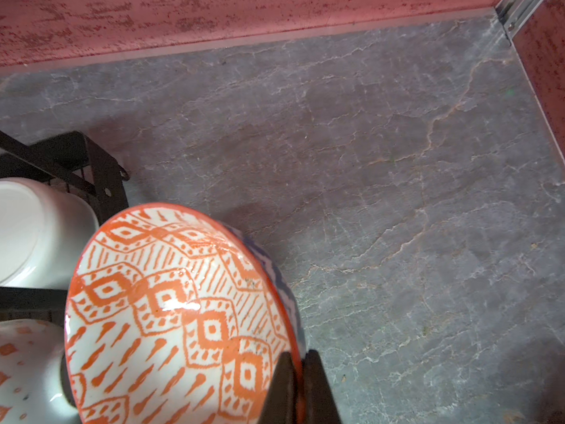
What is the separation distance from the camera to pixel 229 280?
150mm

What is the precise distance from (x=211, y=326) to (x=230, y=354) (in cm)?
1.8

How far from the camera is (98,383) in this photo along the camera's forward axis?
0.428 feet

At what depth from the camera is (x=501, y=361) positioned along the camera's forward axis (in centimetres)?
25.1

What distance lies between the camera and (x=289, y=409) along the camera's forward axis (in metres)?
0.068

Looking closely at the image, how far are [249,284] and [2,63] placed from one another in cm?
48.1

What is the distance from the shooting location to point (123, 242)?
0.127 metres

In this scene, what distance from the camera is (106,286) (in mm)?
135

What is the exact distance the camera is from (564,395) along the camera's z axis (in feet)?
0.787

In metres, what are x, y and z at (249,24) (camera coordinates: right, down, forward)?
(-0.045, -0.246, 0.381)

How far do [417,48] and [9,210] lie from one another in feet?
1.556

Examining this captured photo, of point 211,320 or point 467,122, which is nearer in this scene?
point 211,320

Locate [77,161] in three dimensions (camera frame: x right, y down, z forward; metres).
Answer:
(-0.217, -0.050, 0.297)

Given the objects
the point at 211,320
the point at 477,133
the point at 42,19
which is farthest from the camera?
the point at 42,19

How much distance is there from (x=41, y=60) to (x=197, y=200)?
0.974 ft

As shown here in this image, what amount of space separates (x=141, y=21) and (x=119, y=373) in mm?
393

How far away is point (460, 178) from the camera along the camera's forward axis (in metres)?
0.304

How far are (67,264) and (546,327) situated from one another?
459 mm

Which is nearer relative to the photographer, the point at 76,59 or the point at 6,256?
the point at 6,256

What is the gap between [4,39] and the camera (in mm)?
366

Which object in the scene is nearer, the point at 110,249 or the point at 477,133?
the point at 110,249

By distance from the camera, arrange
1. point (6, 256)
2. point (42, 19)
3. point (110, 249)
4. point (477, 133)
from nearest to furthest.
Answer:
point (110, 249) < point (6, 256) < point (477, 133) < point (42, 19)

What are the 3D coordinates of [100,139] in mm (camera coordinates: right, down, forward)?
(-221, -82, 340)
